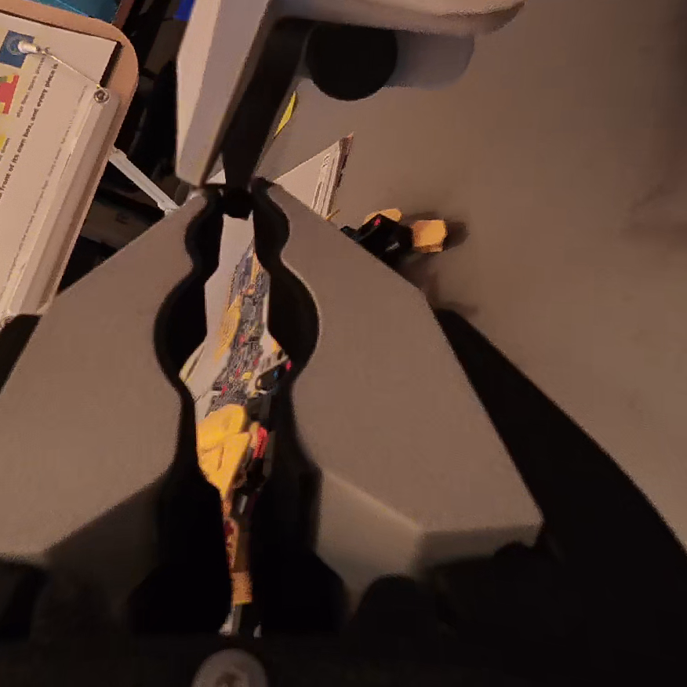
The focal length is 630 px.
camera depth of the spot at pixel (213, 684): 2.1 in.
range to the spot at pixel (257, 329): 15.2 in.
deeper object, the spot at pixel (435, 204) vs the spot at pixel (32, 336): The spot at pixel (435, 204).
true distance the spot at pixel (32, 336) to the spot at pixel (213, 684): 2.1 in.
